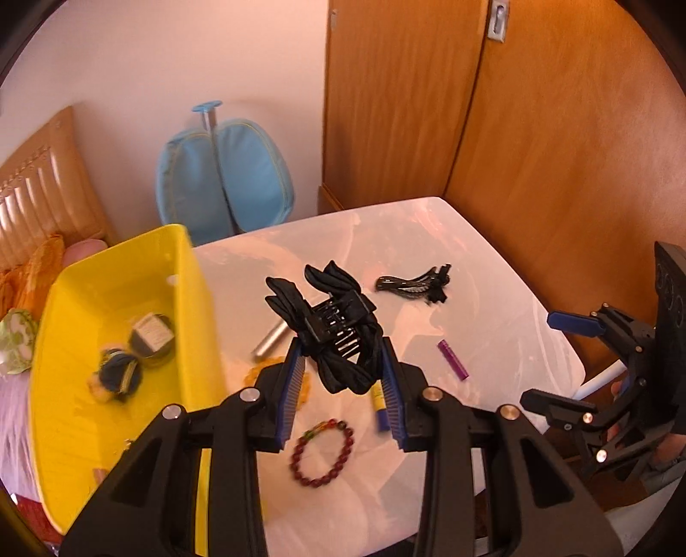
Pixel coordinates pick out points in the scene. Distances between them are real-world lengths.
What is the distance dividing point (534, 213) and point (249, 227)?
80.5cm

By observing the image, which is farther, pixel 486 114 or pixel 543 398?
pixel 486 114

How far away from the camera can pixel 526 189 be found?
0.365 metres

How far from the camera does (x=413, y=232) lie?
457 mm

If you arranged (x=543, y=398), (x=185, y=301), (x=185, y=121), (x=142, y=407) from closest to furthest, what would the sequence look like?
(x=543, y=398) → (x=185, y=301) → (x=142, y=407) → (x=185, y=121)

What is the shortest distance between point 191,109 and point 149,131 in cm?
18.8

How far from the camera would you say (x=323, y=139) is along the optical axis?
1077 mm

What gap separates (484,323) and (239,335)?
1.105 ft

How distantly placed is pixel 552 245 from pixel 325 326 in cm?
45.2

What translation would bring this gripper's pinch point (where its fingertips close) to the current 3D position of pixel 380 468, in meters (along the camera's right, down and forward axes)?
(0.041, 0.157, 0.088)

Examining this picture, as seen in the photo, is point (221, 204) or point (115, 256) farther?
point (221, 204)

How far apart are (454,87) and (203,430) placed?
609 millimetres

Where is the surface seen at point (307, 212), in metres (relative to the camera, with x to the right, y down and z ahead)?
(-0.179, -0.369, 1.370)

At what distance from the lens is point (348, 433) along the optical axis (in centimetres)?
23.9

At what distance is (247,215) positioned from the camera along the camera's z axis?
799 mm

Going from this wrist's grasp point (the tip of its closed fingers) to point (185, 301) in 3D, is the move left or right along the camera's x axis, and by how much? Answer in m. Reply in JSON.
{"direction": "left", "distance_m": 0.132}

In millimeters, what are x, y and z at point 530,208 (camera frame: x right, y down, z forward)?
(342, -132, 372)

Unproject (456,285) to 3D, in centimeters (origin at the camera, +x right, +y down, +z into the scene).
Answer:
(18.1, 0.6, 38.3)

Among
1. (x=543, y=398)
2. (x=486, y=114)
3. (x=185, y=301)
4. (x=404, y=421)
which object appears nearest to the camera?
(x=404, y=421)

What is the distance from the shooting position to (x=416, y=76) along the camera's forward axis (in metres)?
0.459

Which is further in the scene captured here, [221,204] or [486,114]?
[221,204]

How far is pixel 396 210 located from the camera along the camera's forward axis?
1.633ft

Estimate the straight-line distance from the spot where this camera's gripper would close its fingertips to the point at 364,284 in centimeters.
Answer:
24.7

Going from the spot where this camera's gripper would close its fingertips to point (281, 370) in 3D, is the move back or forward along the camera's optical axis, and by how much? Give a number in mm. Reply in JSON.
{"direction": "back", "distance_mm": 36}

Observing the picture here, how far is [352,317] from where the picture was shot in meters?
0.118

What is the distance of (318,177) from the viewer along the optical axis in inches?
48.48

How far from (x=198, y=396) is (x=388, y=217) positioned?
16.87 inches
